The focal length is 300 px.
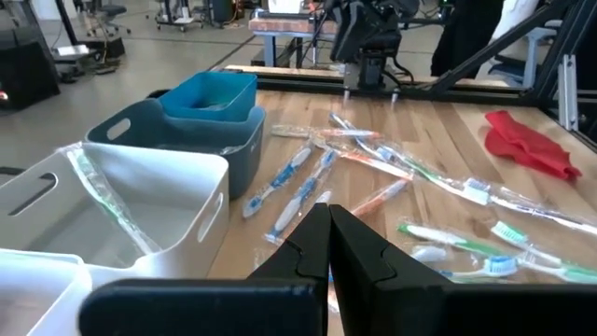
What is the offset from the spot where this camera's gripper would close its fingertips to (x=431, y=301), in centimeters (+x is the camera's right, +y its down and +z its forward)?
(0.7, -0.2, -7.0)

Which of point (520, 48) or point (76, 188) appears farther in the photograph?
point (520, 48)

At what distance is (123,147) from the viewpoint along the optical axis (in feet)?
1.094

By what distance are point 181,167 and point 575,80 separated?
730 mm

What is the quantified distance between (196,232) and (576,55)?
759mm

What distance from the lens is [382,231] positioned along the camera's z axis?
343 mm

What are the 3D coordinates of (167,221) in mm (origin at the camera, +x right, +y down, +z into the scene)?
(-154, 59, 349)

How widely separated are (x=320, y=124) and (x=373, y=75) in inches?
8.00

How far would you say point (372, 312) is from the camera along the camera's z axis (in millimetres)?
61

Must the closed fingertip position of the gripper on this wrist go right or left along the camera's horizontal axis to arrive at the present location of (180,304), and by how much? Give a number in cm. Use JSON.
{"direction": "left", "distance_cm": 2.4}

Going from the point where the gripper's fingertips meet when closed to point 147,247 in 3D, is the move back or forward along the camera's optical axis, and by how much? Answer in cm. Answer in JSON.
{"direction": "forward", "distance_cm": 17.5}

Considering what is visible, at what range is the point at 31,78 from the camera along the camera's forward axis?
2.718m

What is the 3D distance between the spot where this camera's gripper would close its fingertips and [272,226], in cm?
24.3

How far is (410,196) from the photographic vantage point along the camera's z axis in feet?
1.304

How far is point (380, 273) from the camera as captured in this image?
6.1 cm

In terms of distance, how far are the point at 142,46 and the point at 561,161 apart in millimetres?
5170

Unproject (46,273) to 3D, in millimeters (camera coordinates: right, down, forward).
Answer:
(-200, 80, 235)

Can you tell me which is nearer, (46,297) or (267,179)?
(46,297)

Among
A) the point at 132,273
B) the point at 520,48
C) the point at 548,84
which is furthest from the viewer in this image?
the point at 520,48

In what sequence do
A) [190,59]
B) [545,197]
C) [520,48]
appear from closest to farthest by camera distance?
[545,197]
[520,48]
[190,59]

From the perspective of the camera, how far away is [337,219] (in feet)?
0.300

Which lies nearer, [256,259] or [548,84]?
[256,259]

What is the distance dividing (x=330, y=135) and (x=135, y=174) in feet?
1.028

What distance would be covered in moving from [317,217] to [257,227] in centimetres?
26.2

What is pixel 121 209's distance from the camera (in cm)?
29.5

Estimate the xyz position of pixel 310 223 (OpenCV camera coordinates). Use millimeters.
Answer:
(3, 15, 89)

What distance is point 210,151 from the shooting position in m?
0.474
